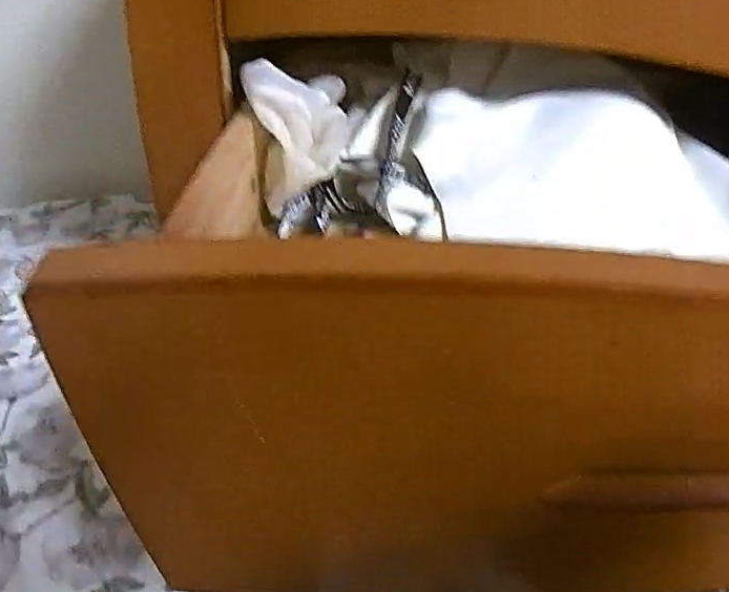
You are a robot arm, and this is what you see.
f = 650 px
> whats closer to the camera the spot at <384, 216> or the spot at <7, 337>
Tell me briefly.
The spot at <384, 216> is closest.
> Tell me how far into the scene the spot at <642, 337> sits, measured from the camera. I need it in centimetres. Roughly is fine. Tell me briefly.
I'd estimate 14 centimeters.
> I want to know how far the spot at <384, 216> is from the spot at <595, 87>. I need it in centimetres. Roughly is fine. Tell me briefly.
About 16 centimeters.
